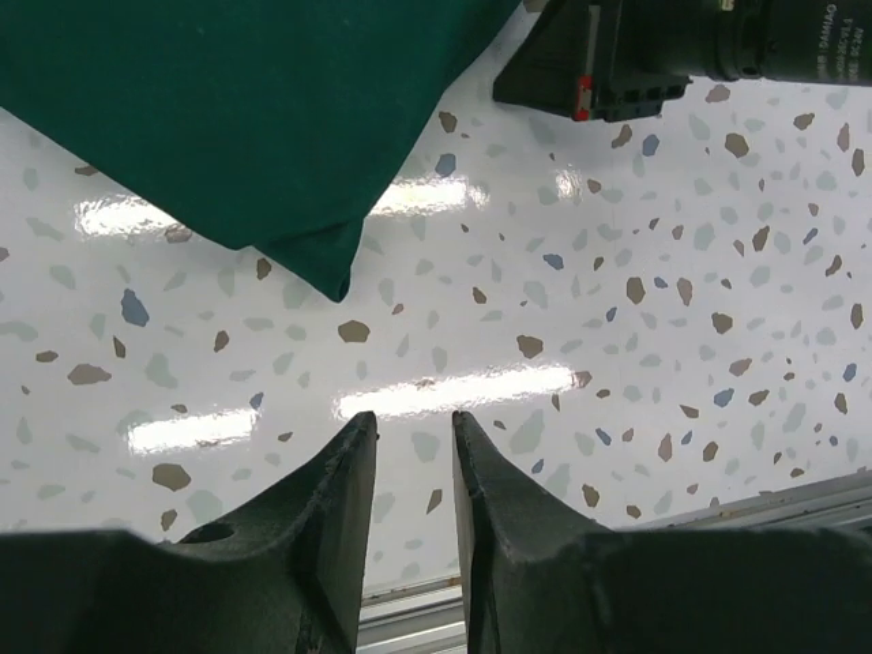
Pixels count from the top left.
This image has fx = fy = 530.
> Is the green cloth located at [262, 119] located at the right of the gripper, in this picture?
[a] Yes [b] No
[b] No
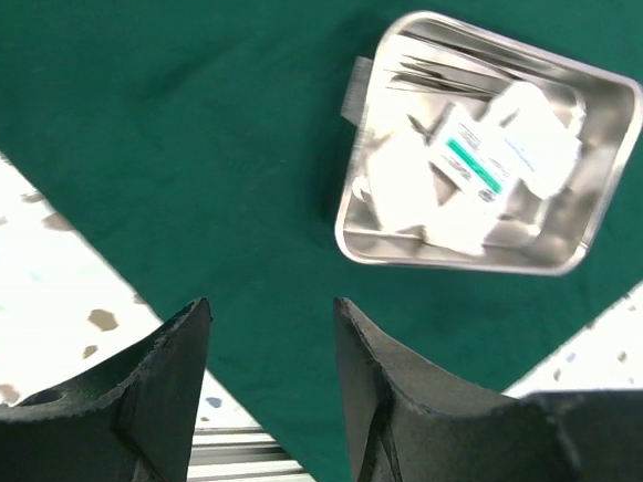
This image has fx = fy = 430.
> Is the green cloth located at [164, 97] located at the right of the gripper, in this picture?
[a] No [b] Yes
[a] No
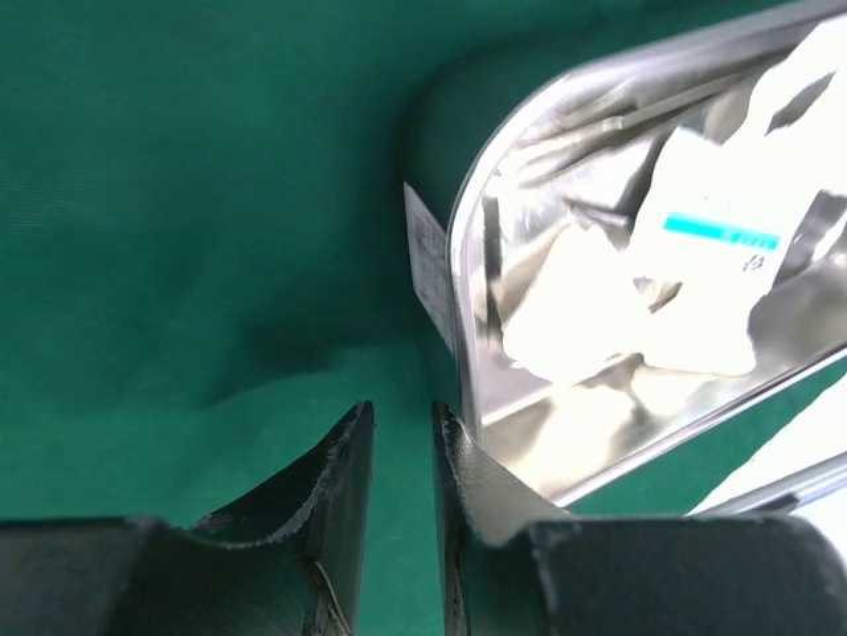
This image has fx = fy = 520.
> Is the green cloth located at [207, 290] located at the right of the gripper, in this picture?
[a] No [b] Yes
[a] No
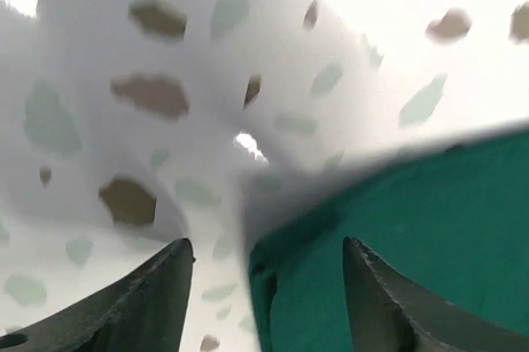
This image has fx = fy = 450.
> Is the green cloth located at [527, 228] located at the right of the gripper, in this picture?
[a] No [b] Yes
[b] Yes
